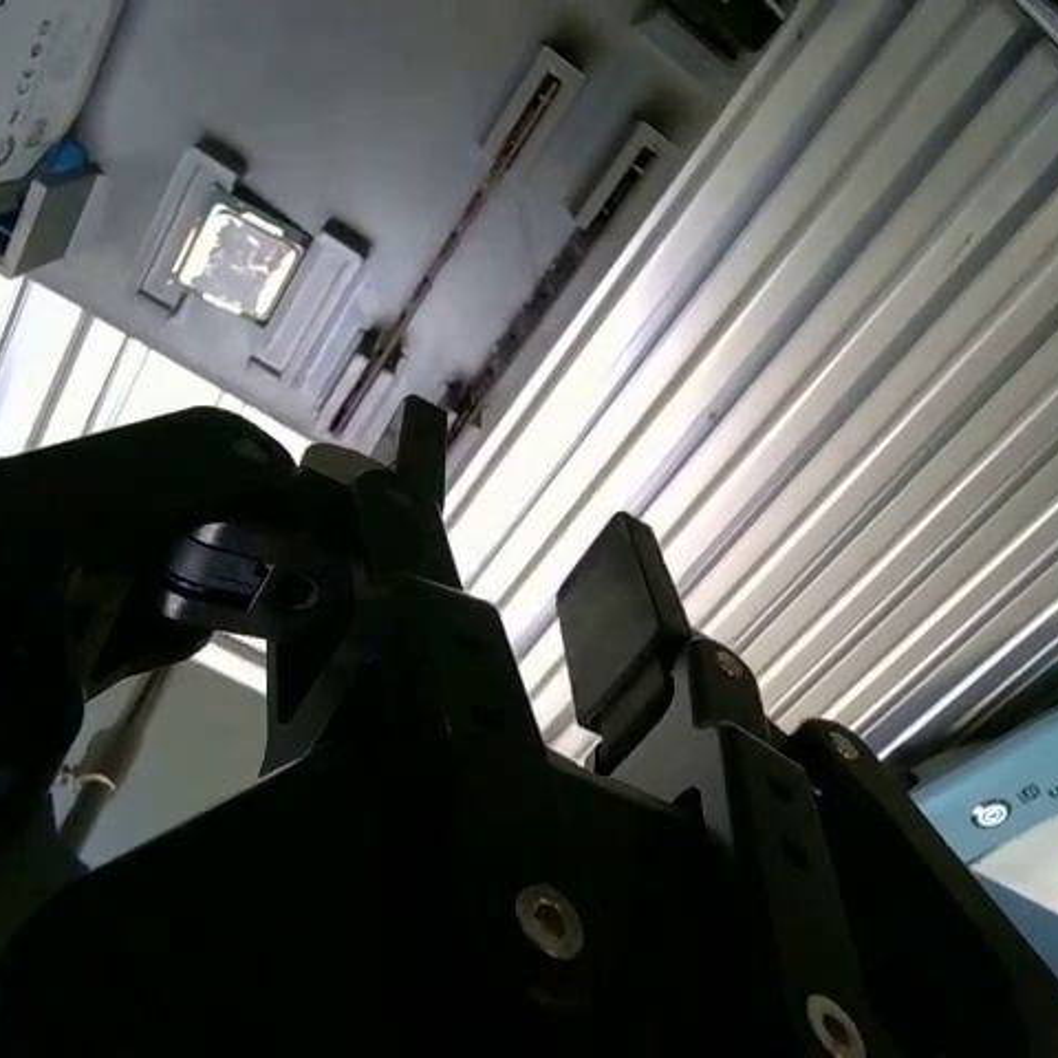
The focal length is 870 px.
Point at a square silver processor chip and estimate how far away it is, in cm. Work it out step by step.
Position in the image: (239, 263)
Endpoints: (193, 234), (288, 286)
Apparent size = √((288 − 193)² + (286 − 234)²) = 108 px
True size ≈ 3.4 cm
Distance from the camera = focal length × true size / apparent size = 870 × 3.4 / 108 = 27.4 cm
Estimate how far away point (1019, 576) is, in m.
0.366
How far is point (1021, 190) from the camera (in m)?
0.292
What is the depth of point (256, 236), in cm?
28.9
